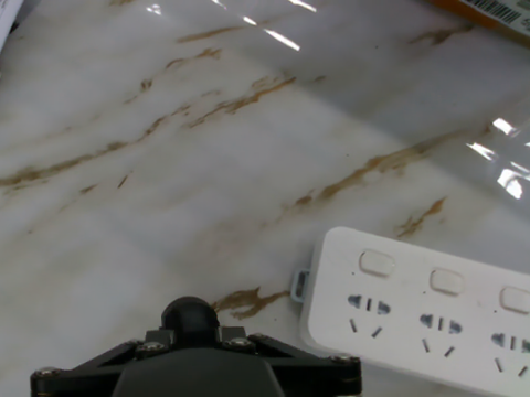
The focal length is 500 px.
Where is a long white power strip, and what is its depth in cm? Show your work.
Location: (437, 314)
Edges: (418, 375), (450, 255)
Size in the image = sqrt((450 - 418)^2 + (375 - 255)^2) = 124 px
Actual size ≈ 7.4 cm
Distance from the camera = focal length * actual size / size in the image = 500 * 7.4 / 124 = 29.8 cm
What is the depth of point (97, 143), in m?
0.350
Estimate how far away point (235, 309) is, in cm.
31.7
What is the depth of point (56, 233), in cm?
33.1
